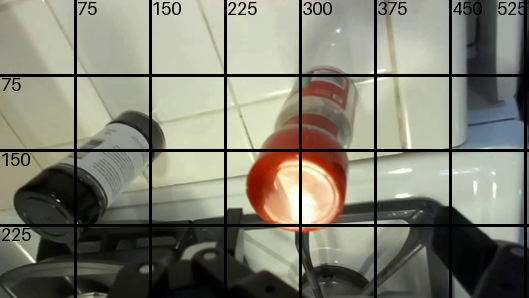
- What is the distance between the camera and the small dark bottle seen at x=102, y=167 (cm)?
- The camera is 23.4 cm from the small dark bottle seen at x=102, y=167.
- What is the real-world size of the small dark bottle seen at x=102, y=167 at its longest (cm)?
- That's around 11.5 cm.
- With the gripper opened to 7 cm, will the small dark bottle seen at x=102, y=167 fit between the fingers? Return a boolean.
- True
